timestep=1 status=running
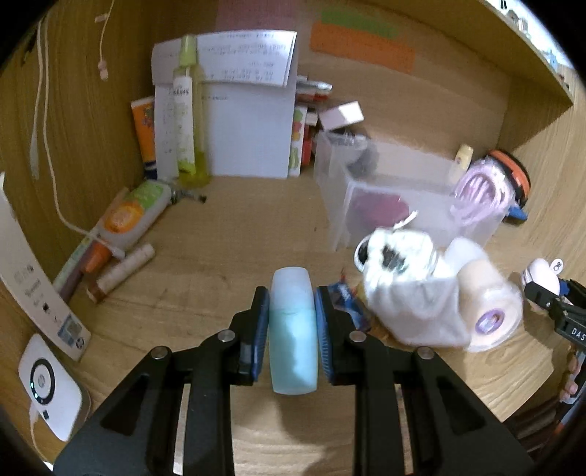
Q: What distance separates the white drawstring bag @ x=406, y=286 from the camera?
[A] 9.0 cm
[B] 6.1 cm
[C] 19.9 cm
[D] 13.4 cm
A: D
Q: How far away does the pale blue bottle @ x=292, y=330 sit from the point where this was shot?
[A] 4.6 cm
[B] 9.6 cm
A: B
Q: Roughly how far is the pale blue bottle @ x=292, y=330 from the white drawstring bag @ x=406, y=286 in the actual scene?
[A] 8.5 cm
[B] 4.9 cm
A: A
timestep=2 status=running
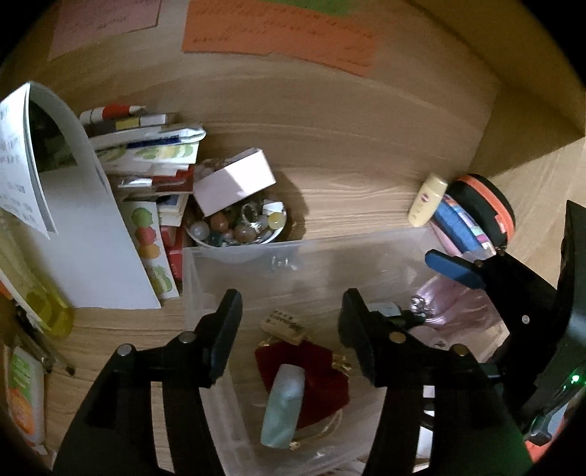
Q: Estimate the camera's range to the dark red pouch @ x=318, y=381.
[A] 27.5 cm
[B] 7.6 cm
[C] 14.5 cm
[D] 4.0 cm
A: C
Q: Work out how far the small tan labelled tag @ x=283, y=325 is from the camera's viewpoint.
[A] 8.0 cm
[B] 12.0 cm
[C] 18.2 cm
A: C
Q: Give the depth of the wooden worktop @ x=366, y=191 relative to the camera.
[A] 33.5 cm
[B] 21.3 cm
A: A
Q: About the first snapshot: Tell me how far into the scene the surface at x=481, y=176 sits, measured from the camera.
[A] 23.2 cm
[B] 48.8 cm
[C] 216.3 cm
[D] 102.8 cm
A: A
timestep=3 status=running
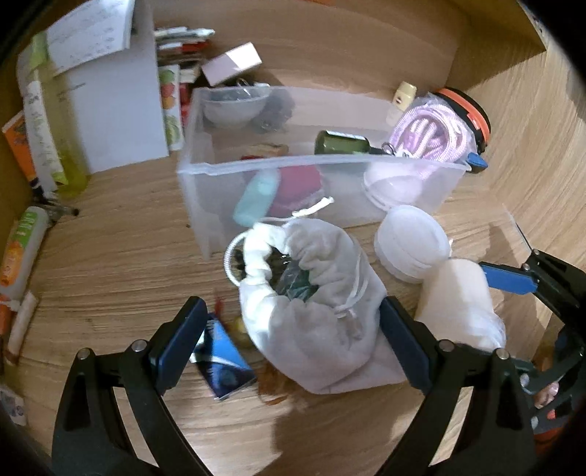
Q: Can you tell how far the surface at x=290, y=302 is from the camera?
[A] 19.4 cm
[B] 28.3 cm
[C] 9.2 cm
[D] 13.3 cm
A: C
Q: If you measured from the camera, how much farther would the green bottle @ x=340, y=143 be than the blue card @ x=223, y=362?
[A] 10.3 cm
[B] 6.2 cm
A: A
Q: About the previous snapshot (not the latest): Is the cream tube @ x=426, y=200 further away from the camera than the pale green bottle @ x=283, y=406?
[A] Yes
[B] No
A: A
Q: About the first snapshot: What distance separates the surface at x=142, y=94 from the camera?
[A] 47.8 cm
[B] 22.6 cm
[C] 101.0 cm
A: B
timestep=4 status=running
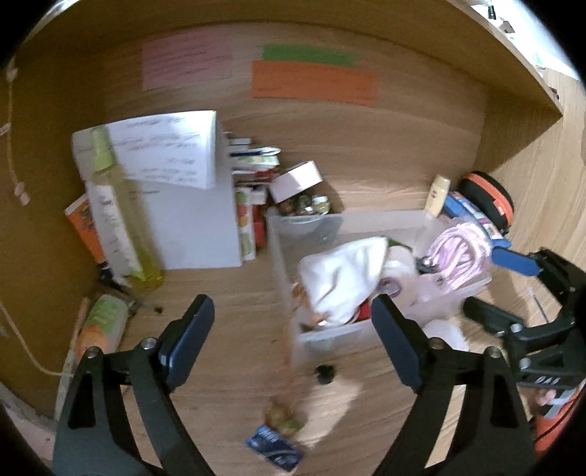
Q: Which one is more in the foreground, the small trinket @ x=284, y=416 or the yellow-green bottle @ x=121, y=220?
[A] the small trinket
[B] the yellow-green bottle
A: A
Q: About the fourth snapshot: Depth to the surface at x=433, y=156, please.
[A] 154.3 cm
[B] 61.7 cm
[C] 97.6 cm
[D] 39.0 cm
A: D
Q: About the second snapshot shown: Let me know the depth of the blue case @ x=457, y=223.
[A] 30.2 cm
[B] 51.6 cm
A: A
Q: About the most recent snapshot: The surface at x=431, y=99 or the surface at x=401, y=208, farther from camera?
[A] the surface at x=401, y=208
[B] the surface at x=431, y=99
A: A
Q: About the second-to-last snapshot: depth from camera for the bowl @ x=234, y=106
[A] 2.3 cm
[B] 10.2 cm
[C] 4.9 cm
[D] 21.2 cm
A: D
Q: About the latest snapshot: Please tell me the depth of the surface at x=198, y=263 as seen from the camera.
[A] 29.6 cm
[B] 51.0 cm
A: A
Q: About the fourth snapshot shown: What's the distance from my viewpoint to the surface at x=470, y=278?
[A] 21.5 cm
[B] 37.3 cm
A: A
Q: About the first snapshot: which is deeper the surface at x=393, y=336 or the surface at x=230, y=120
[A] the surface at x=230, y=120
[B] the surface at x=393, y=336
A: A
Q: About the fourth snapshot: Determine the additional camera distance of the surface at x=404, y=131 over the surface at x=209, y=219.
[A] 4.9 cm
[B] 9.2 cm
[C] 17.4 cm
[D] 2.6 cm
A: B
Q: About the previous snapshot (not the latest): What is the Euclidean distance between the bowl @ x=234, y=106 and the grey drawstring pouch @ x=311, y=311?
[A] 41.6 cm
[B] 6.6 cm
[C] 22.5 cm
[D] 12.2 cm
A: C
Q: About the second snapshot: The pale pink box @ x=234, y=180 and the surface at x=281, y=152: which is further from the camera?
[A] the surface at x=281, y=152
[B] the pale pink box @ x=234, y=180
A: A
